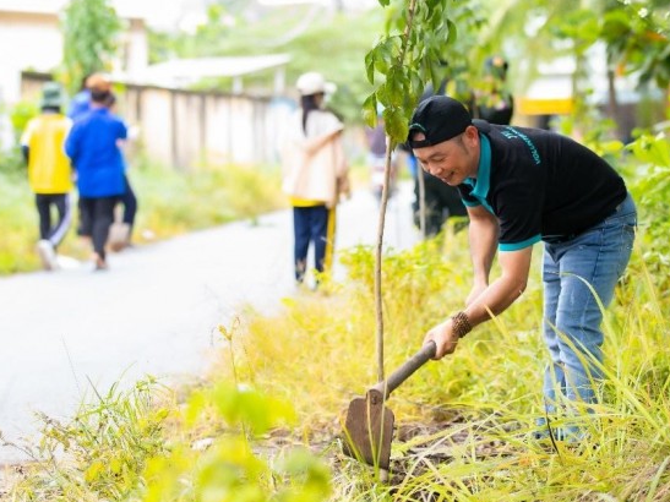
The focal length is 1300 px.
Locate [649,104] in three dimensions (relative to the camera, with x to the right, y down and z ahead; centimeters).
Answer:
(592, -276, 2432)

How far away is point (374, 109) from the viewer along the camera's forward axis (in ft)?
15.2

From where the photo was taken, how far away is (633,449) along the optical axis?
3943 mm

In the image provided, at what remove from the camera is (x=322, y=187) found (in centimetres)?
1061

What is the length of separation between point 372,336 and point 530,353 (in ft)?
4.27

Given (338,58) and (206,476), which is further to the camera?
(338,58)

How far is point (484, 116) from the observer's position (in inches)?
421

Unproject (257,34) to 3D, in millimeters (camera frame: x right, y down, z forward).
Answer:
(-2762, -7747, 46841)

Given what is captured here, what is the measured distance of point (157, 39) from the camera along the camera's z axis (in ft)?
129

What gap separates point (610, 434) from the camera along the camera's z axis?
13.7 ft

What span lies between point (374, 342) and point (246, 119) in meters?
24.7

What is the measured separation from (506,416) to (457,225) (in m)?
6.71

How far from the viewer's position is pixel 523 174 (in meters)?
4.51

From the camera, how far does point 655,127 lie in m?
9.22

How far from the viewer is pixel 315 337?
6597mm

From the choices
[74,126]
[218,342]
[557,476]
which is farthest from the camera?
[74,126]

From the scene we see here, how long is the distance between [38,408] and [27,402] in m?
0.25

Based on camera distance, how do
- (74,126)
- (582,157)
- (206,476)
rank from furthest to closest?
(74,126), (582,157), (206,476)

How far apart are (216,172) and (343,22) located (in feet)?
80.3

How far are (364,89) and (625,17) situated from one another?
114 ft

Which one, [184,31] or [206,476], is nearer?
[206,476]

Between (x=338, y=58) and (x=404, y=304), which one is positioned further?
(x=338, y=58)

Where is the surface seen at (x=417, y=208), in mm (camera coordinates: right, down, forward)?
(759, -391, 12053)
